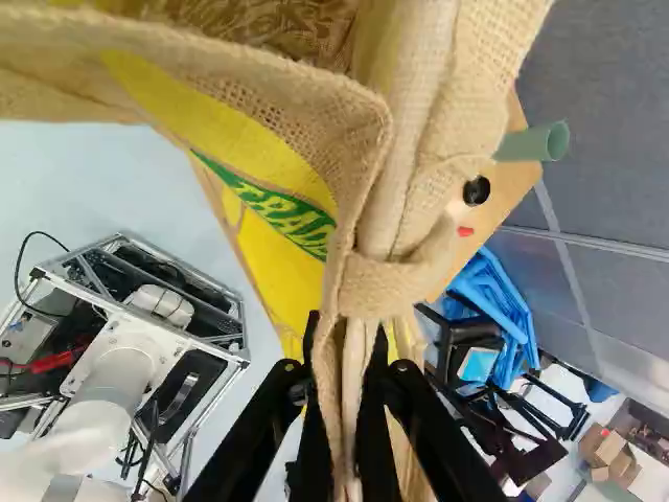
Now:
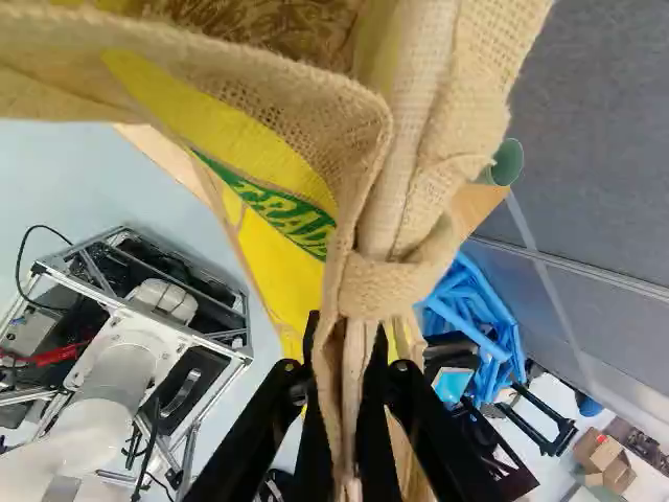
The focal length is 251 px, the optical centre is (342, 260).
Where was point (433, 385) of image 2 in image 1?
[462, 366]
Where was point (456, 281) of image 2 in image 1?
[476, 269]
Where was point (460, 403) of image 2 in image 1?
[484, 385]
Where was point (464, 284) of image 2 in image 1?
[483, 272]
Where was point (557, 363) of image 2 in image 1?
[569, 350]
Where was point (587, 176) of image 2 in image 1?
[612, 155]
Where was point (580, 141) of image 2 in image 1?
[608, 126]
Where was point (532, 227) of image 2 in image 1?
[557, 208]
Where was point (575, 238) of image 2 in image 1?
[597, 215]
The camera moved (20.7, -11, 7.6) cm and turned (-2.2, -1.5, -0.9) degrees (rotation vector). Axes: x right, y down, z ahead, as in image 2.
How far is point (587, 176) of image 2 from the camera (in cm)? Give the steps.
Same point in image 1: (612, 155)
Lens distortion: too large to triangulate
Estimated depth ≈ 56.6 cm
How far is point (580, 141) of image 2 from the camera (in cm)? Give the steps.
Same point in image 1: (608, 126)
Lens distortion: too large to triangulate
Estimated depth ≈ 52.1 cm
